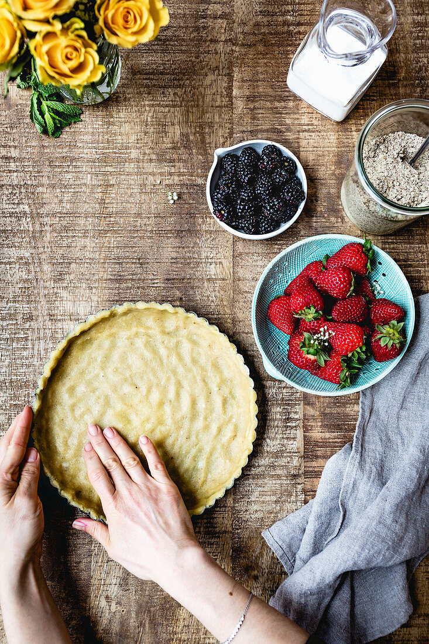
Are the camera and the bowl of blackberries seen at x=256, y=189 more than 40 centimetres apart?
1. Yes
2. No
1. Yes
Camera-to-white ceramic bowl seen at x=258, y=148 range?
1. 168.1 centimetres
2. 73.6 centimetres
3. 48.7 centimetres
4. 111.2 centimetres
2. 73.6 centimetres
Is the raw tart dough more distant from the camera than 170 centimetres?
1. No
2. Yes
1. No
Could you tell me how far apart the white ceramic bowl seen at x=258, y=148 and the bowl of strawberries seen at x=332, y=314 really are?
1. 6.9 centimetres
2. 21.9 centimetres
3. 12.3 centimetres
2. 21.9 centimetres
I'd like the distance from the camera to the bowl of strawberries seen at x=332, y=314.
1. 69.1 centimetres
2. 42.6 centimetres
1. 69.1 centimetres
How far is the point at x=126, y=385 located from the blue bowl seen at x=279, y=340?
1. 51.0 centimetres
2. 31.2 centimetres
3. 19.1 centimetres
4. 83.4 centimetres
3. 19.1 centimetres
How far are the raw tart dough seen at x=147, y=398 and the mint sprig seen at x=43, y=100 from each other?
1. 36.3 centimetres
2. 18.7 centimetres
3. 9.6 centimetres
1. 36.3 centimetres
